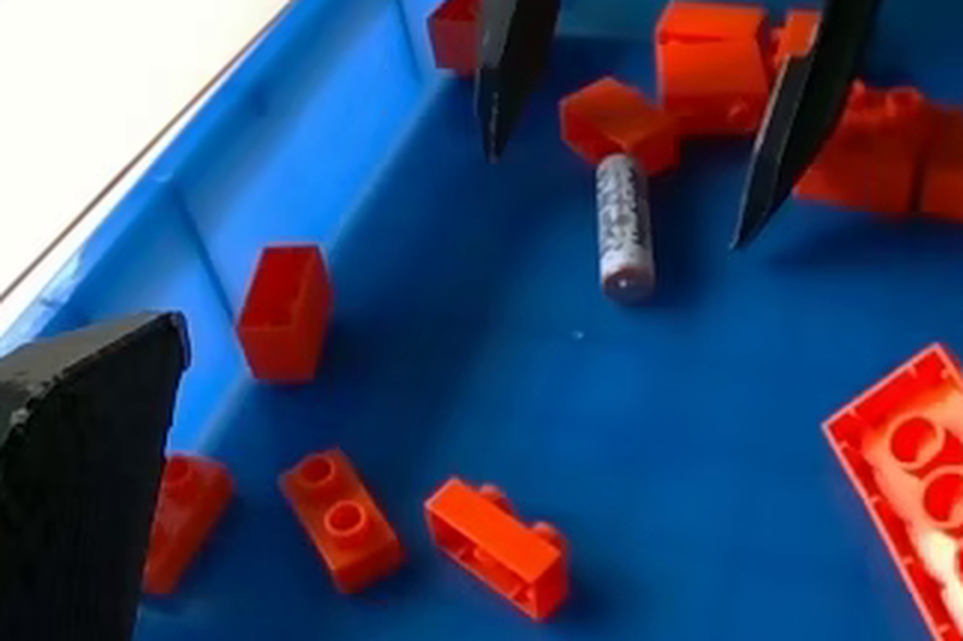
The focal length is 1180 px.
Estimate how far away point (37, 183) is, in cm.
37.5
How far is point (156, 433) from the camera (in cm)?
9.3
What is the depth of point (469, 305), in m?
0.296
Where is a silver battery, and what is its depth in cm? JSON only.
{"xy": [624, 242], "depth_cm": 28.6}
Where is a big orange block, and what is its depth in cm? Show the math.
Position in the image: (520, 559)
Edges: (433, 495), (568, 592)
Apparent size = sqrt((568 - 433)^2 + (592 - 495)^2) = 166 px
Actual size: about 3.3 cm
Distance from the camera = focal length * actual size / apparent size = 1180 * 3.3 / 166 = 23.5 cm
